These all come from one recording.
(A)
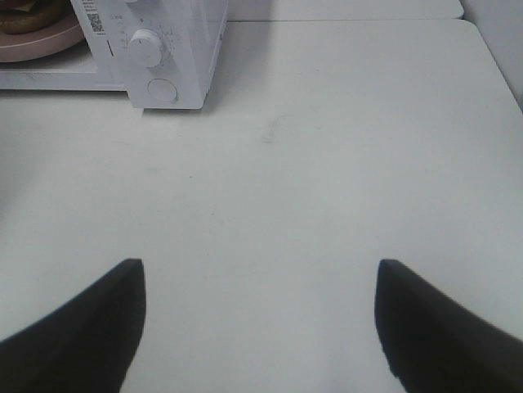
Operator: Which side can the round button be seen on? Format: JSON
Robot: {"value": "left"}
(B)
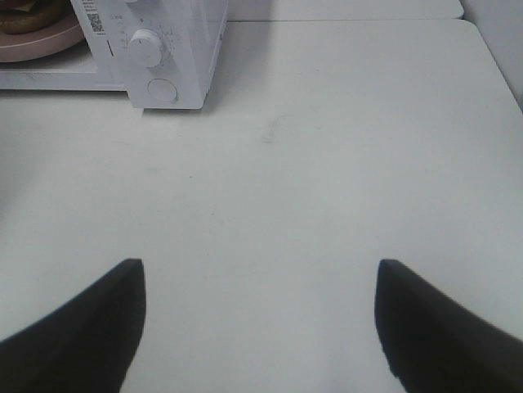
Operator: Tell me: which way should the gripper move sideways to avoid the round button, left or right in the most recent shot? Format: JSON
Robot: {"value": "right"}
